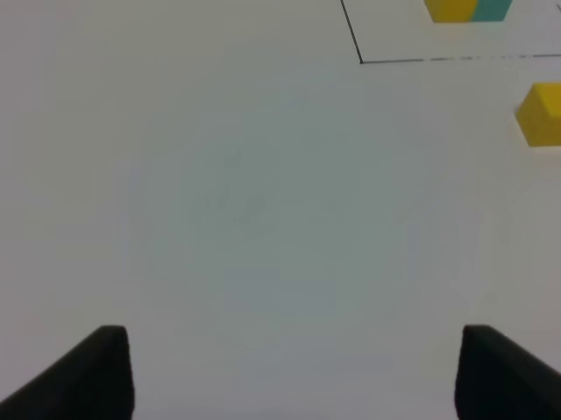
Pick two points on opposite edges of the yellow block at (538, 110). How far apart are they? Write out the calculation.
Real size ≈ 5.2 cm
Edge pixels: (538, 83), (538, 146)
Size in pixels = 146 − 83 = 63 px
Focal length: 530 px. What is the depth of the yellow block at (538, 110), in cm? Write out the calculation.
Depth = focal length × real size ÷ size in pixels = 530 × 5.2 ÷ 63 = 43.7 cm
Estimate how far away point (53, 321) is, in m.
0.346
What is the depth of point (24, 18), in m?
0.508
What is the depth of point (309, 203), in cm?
40.8
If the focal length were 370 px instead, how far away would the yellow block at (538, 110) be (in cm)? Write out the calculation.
Depth = focal length × real size ÷ size in pixels = 370 × 5.2 ÷ 63 = 30.5 cm
